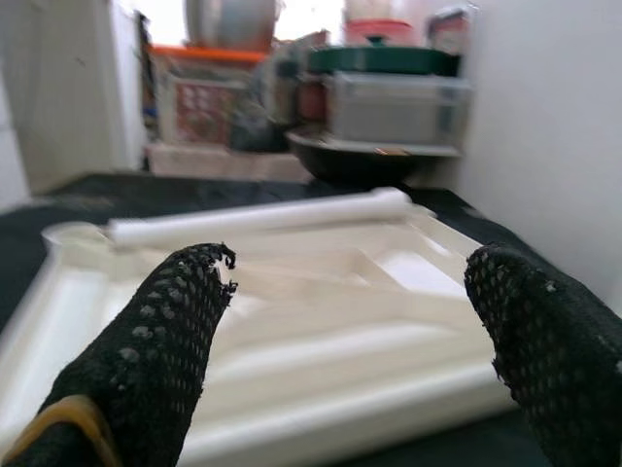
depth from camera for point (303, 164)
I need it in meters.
0.931 meters
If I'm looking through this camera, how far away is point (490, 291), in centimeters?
9.0 centimeters
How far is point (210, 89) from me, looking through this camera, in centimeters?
113.7 centimeters
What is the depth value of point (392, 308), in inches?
14.5 inches
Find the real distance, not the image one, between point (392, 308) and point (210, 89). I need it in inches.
38.4 inches
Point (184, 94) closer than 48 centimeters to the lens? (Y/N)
N
